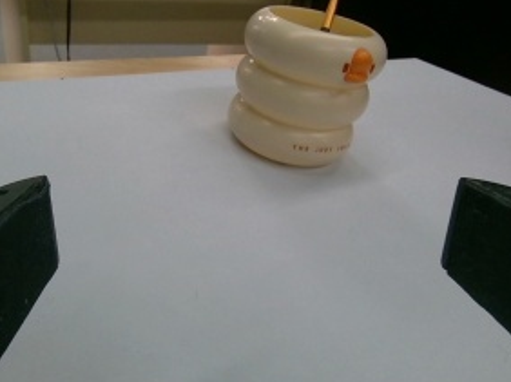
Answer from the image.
estimated width of the cream ringed pot at pixel (307,89) (centimeters) = 9
distance camera to the cream ringed pot at pixel (307,89) (centimeters) = 27
